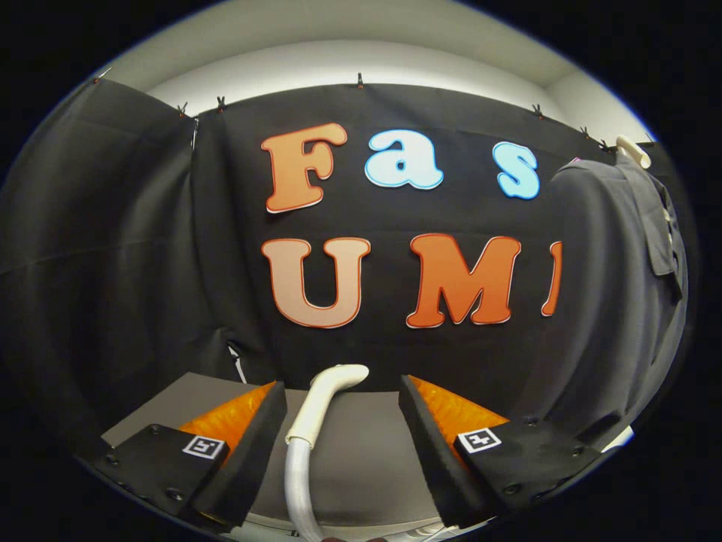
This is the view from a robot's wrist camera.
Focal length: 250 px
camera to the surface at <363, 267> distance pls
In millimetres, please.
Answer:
~767 mm
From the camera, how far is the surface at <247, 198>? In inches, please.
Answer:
~30.3 in
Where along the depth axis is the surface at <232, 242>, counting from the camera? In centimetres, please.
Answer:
~80.7 cm
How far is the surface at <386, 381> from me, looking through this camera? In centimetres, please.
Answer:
~80.1 cm
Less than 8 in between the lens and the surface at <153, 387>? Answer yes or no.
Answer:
No
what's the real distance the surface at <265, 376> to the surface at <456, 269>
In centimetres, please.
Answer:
~86.1 cm
